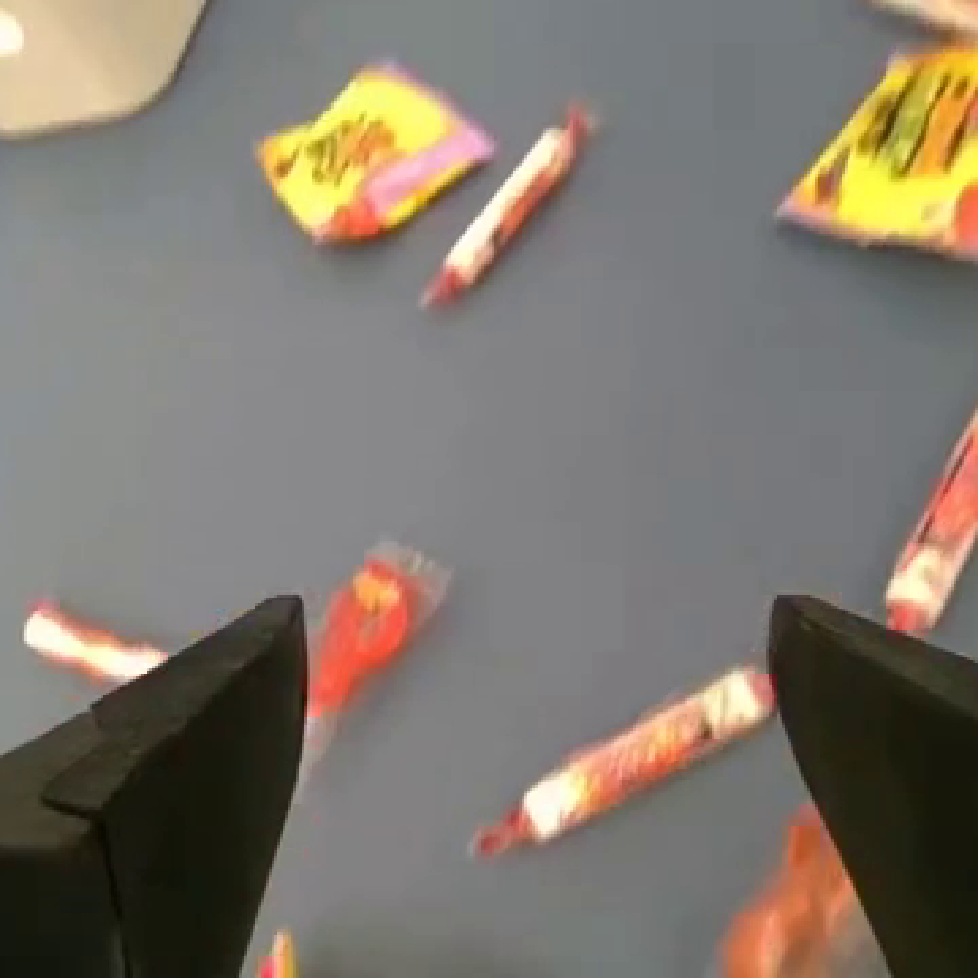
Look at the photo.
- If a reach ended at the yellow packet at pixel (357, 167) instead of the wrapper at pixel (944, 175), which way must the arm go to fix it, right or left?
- Right
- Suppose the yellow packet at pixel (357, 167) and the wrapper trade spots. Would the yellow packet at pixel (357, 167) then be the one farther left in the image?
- No
